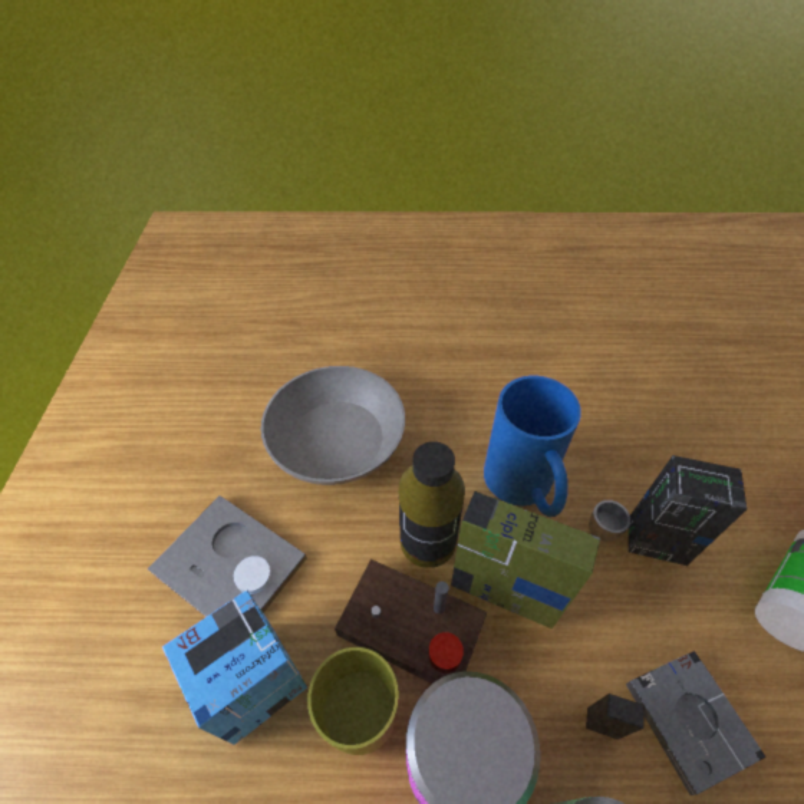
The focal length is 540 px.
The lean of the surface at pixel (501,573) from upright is 0°.
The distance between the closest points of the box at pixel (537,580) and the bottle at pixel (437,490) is 0.3 in.
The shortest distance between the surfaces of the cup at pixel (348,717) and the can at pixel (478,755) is 0.5 in.
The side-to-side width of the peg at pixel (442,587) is 0.4 in.
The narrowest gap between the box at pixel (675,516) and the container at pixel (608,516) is 0.2 in.
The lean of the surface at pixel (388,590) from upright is 90°.
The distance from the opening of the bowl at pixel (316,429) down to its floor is 1.3 in.
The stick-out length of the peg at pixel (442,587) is 1.8 in.
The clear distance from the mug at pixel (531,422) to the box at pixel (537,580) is 1.8 in.
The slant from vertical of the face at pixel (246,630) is 90°.
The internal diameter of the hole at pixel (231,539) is 1.3 in.
